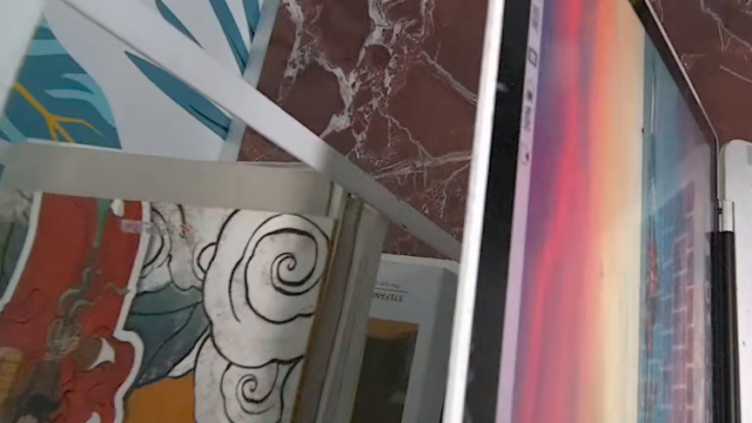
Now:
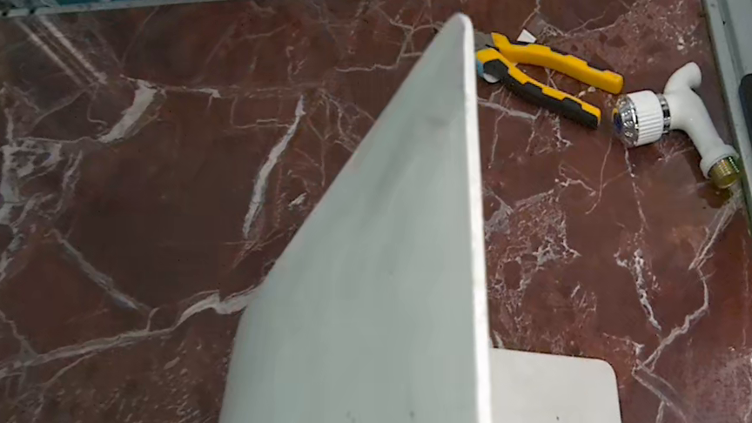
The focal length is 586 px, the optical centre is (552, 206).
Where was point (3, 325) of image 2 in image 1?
[399, 131]
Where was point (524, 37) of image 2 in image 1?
out of view
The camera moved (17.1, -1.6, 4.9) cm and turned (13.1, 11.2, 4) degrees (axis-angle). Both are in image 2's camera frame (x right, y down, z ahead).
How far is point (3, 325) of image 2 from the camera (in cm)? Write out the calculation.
In image 1: (399, 131)
Lens distortion: small
Without the rotation = (399, 131) rotated by (-13.1, -11.2, -4) degrees = (268, 281)
Disparity in x = 268 − 3 = 265 px
Pixels from centre = 268 − 552 = -284 px
Depth = (focal length × move right − pixels from centre × move ahead) ÷ disparity = (586 × 17.1 − (-284) × 4.9) ÷ 265 = (10020.6 − (-1391.6)) ÷ 265 = 11412.2 ÷ 265 = 43.1 cm
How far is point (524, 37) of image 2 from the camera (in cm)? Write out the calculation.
In image 1: out of view, so can't triangulate
Depth by eye ≈ 52.5 cm
